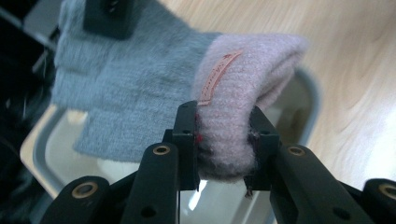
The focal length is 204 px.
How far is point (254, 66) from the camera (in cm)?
10.0
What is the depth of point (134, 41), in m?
0.155
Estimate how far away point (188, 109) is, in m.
0.096
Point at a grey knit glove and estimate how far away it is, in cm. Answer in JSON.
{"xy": [126, 88], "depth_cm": 14.8}
